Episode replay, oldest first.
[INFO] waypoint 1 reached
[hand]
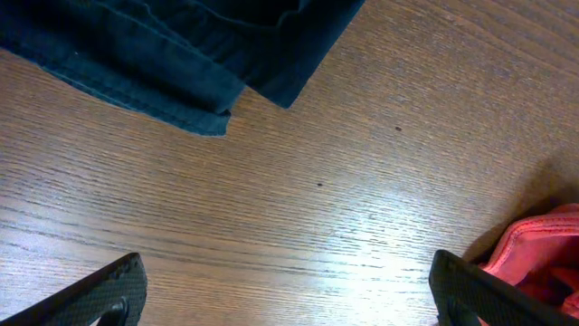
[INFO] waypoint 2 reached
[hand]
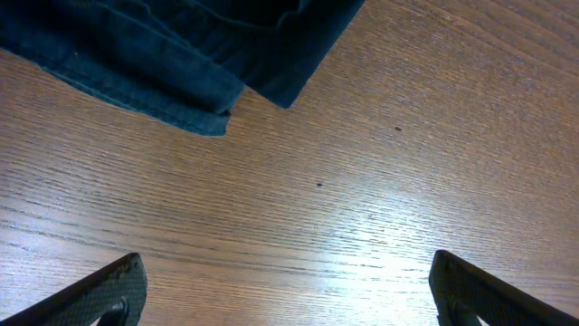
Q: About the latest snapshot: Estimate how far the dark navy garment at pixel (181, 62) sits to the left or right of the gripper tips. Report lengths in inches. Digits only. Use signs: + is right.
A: -1.5
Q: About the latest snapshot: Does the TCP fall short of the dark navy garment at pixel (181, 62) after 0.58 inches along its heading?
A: yes
